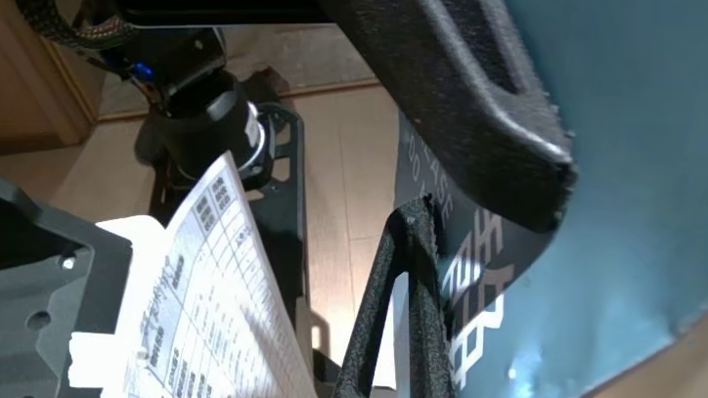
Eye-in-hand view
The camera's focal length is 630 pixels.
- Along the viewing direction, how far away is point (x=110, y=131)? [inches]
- Somewhere near 63.3 in.
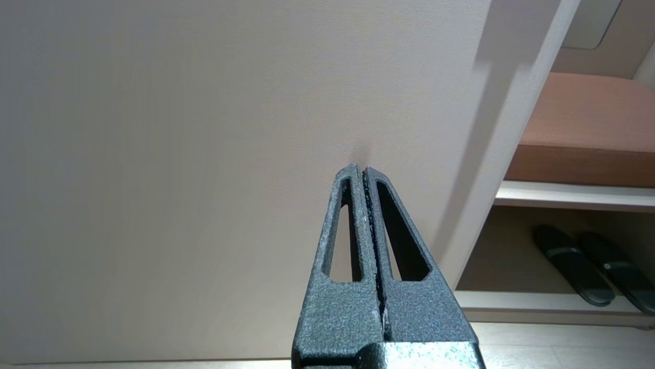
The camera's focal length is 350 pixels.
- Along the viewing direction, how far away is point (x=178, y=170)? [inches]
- Somewhere near 19.0 in.
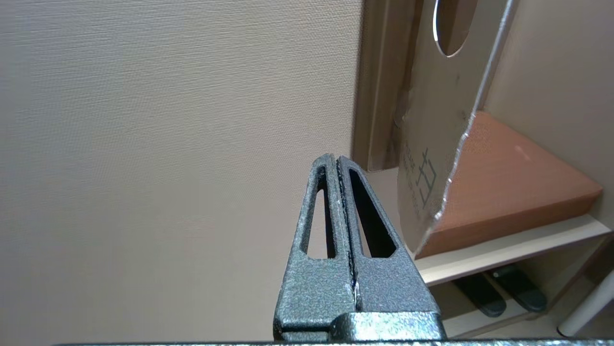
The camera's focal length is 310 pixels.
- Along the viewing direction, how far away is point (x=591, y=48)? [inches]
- Somewhere near 28.2 in.
